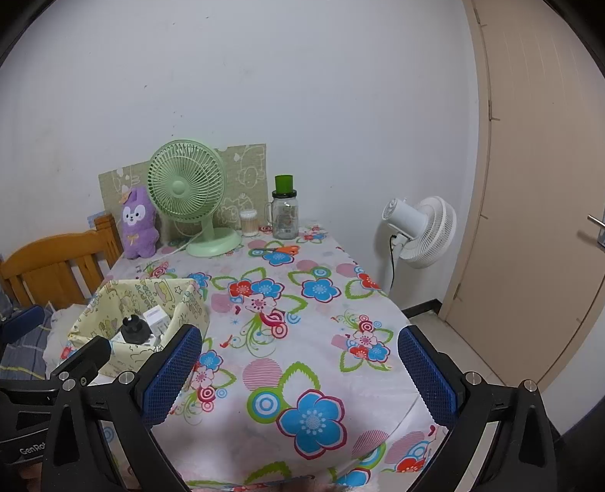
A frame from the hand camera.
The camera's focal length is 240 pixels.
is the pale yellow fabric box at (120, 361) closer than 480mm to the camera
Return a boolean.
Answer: true
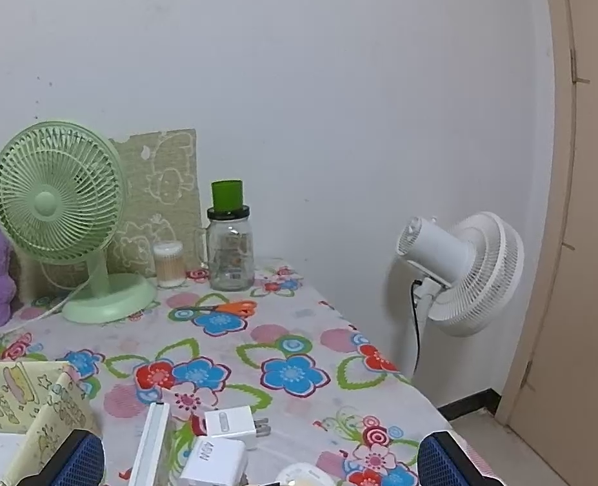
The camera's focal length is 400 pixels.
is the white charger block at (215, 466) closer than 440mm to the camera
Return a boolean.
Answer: true
